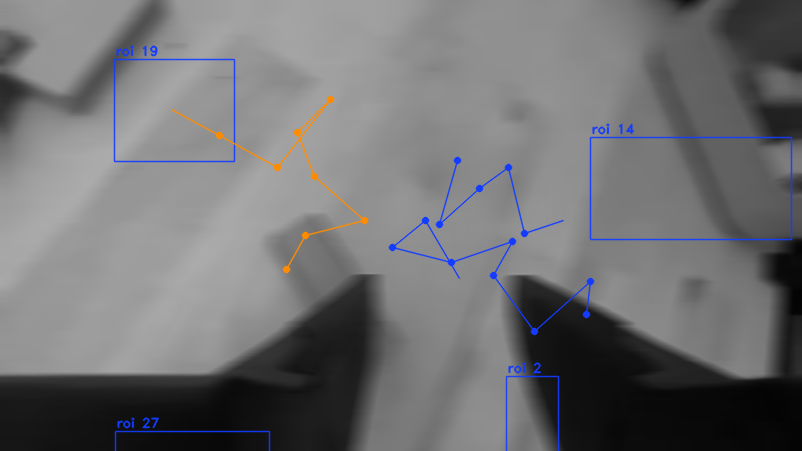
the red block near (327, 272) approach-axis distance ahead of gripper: 0.08 m
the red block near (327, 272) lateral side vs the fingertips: left
